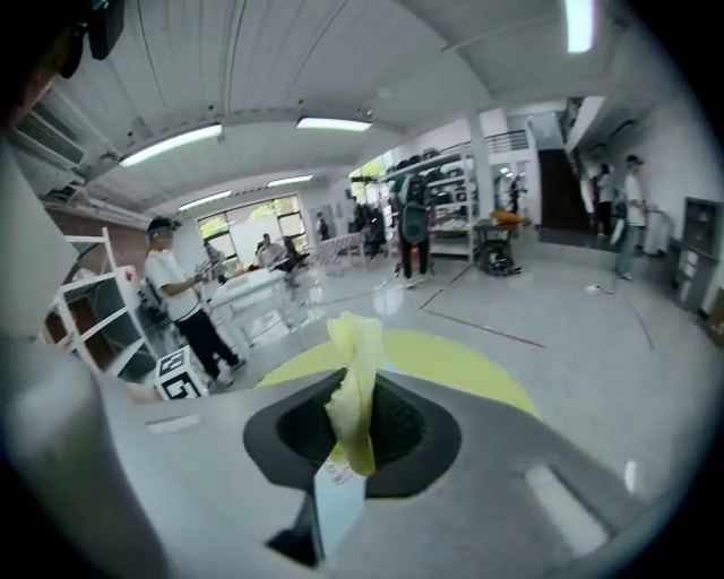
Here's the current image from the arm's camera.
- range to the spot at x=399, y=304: 1.96 metres
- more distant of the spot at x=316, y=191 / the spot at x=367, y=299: the spot at x=316, y=191
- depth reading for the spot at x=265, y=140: 2.20 metres
